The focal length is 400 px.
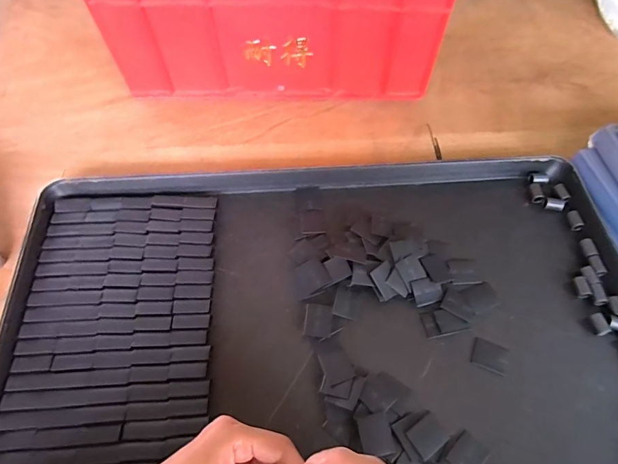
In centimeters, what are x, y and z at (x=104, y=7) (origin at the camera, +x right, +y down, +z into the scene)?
(-20.9, -23.0, 44.9)

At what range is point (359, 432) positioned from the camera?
0.315m

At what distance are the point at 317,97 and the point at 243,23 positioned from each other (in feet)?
0.420

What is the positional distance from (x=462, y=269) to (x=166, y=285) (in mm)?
297

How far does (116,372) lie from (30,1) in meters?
0.618

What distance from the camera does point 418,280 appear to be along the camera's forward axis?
0.388 metres

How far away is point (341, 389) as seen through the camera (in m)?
0.333

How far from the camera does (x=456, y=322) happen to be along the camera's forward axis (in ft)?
1.221

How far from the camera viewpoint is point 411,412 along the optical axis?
1.075 ft

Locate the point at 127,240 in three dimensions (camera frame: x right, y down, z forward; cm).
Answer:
(-18.0, 1.1, 41.4)

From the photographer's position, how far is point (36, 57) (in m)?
0.596

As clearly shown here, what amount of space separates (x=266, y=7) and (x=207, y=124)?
0.154m

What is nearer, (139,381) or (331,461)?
(331,461)

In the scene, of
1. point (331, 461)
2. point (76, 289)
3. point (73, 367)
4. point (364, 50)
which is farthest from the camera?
point (364, 50)

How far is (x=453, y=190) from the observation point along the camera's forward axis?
1.542ft

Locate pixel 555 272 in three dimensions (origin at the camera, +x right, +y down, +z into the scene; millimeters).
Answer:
(264, 44, 403)

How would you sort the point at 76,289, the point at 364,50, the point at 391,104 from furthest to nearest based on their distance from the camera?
the point at 391,104, the point at 364,50, the point at 76,289

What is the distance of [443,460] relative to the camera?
0.307 meters

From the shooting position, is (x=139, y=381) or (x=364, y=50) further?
(x=364, y=50)

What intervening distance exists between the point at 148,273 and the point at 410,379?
0.876 ft

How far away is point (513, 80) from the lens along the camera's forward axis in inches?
22.35

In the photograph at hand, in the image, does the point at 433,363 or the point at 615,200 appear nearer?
the point at 433,363

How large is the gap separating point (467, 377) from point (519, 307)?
9.7 cm
